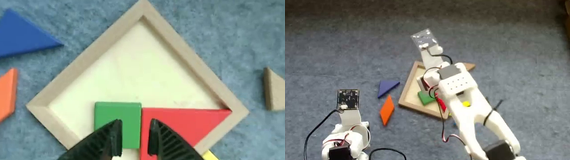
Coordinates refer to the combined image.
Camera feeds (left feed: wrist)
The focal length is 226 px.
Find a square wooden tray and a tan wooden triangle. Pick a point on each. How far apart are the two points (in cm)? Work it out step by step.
Square wooden tray: at (143, 7), depth ≈ 16.9 cm
Tan wooden triangle: at (275, 89), depth ≈ 17.1 cm
Offset in the image plane ≈ 11.7 cm
Depth offset = 17.1 − 16.9 = 0.2 cm
Distance = √(offset in the image plane² + depth offset²) = √(11.7² + 0.2²) = 11.7 cm
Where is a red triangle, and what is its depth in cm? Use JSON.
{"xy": [186, 123], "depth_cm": 17.2}
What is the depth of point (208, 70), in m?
0.172
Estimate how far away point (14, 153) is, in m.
0.180
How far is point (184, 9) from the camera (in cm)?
17.8
